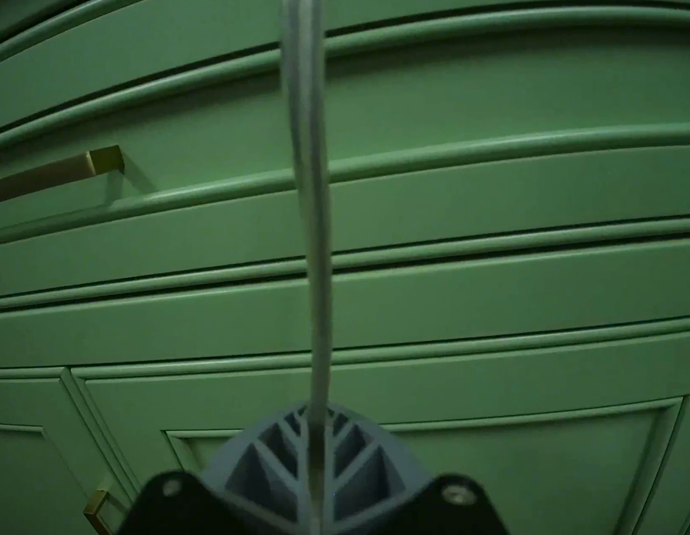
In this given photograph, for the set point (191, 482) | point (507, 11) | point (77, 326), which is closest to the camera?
point (191, 482)

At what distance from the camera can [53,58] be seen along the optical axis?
6.15 inches

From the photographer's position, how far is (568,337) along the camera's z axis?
0.620 feet

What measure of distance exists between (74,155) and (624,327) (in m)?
0.27

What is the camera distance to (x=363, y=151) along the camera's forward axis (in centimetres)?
17.0

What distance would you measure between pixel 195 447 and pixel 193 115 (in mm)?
198

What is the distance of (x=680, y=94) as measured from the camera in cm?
14.9

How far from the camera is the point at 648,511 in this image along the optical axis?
232mm

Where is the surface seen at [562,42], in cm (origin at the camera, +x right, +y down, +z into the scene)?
(8.2, -8.5, 14.7)

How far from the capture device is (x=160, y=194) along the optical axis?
0.18 m

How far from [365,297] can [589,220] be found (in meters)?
0.10

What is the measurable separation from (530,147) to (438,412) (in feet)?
0.45

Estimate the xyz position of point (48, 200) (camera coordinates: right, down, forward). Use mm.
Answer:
(-149, -36, 186)

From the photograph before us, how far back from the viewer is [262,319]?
0.650 ft

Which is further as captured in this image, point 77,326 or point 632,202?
point 77,326

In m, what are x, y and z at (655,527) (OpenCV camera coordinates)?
(0.221, 0.178, 0.238)

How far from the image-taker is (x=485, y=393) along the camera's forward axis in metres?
0.20

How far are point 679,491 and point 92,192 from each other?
389 millimetres

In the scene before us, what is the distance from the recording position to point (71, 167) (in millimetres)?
163

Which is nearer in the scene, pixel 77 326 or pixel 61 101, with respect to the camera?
pixel 61 101

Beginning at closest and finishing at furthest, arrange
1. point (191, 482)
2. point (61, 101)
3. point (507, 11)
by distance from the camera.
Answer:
point (191, 482) → point (507, 11) → point (61, 101)

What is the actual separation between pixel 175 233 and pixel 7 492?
1.116 feet
